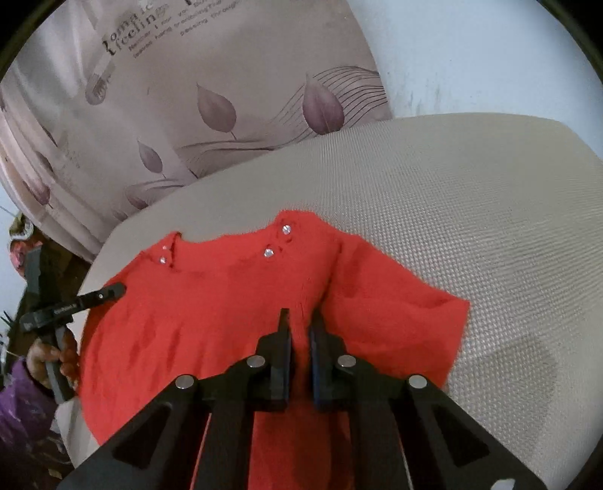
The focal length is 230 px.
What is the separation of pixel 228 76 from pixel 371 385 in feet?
1.150

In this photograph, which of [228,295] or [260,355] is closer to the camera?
[260,355]

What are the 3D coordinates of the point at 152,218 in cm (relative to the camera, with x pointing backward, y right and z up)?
(-41.1, -31.0, 7.6)

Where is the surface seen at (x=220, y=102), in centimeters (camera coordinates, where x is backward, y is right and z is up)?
(-26.6, -11.5, 21.9)

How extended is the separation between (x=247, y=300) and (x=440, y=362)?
0.127 metres

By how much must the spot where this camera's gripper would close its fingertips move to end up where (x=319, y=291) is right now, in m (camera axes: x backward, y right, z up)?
(-0.001, 0.010, 0.016)

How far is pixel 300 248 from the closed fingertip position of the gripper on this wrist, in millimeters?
57

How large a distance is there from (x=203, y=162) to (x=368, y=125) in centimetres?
28.5

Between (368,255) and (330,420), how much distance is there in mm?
101

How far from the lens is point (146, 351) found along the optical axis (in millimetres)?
154

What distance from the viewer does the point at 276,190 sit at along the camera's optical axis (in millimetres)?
255

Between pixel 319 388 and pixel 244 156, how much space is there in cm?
37.3

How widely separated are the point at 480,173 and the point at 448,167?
0.033 m

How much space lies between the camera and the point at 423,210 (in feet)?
0.517

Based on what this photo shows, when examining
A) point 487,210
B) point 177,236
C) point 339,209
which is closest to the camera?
point 487,210

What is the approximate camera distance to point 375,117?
27.0 centimetres

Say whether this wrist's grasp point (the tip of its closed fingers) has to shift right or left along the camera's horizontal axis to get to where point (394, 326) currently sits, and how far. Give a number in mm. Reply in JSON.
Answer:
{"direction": "right", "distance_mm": 46}

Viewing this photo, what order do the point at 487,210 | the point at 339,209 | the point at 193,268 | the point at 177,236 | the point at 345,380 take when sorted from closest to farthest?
the point at 345,380 → the point at 487,210 → the point at 339,209 → the point at 193,268 → the point at 177,236

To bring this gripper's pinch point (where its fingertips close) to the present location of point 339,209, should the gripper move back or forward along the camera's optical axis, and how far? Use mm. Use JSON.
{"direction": "forward", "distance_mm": 67}

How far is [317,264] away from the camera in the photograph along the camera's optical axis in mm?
144

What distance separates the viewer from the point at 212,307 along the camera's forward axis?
0.165 metres

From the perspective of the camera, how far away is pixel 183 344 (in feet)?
0.488

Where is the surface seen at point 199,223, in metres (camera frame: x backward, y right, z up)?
(-0.290, -0.136, 0.043)

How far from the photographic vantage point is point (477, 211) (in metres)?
0.136

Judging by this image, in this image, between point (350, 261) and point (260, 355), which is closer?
point (260, 355)

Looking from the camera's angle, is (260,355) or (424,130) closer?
(260,355)

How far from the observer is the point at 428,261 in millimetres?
133
